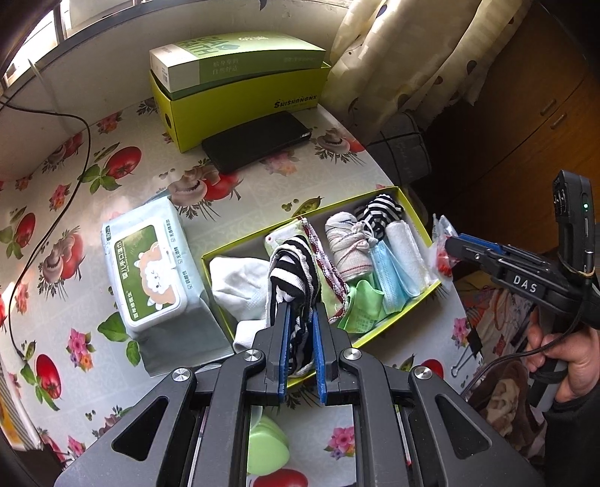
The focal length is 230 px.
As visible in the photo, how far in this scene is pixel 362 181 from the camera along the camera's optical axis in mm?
342

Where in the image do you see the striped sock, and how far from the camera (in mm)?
[293,270], 126 mm

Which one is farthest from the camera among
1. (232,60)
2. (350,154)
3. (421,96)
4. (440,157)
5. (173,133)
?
(440,157)

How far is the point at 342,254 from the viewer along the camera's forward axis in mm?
246

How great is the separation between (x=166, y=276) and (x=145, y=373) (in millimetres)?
132

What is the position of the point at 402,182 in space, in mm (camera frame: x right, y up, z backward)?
(325, 214, -647)

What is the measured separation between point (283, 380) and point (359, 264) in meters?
0.185

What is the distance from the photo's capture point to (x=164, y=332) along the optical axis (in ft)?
0.545

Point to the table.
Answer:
(263, 187)

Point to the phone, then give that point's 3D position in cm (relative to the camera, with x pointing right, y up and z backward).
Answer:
(259, 141), at (-5.9, 16.6, -31.5)

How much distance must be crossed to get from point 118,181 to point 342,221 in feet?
1.065

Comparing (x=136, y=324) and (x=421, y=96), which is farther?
(x=421, y=96)

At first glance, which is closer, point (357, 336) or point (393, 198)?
point (357, 336)

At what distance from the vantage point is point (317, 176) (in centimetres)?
32.4

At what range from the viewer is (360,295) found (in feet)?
0.782

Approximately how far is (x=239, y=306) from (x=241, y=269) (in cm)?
3.6

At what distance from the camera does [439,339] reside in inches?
11.09

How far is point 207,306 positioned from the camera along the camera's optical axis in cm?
18.4

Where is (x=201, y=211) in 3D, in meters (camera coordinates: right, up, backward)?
(-0.122, 0.051, -0.269)

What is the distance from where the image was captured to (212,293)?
0.212 meters
